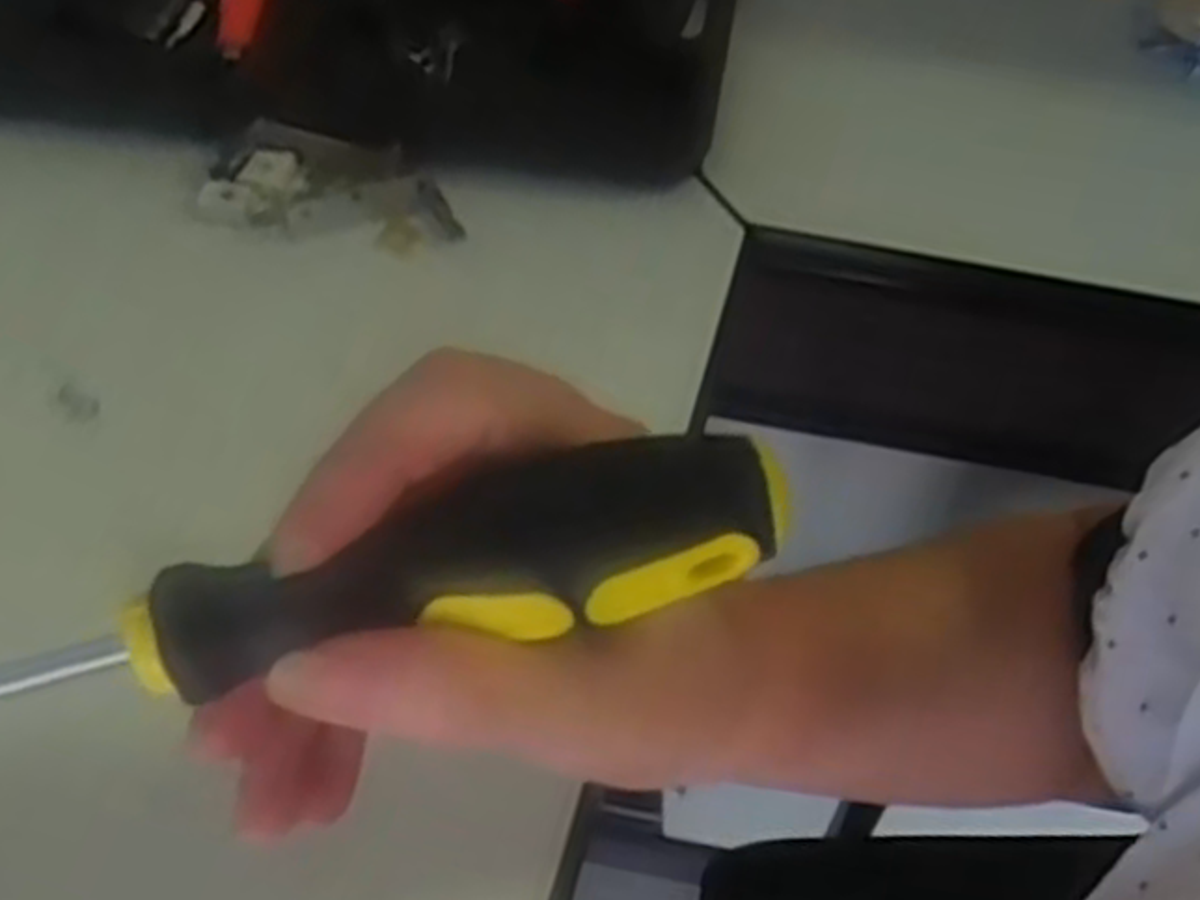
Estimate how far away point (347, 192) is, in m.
0.467
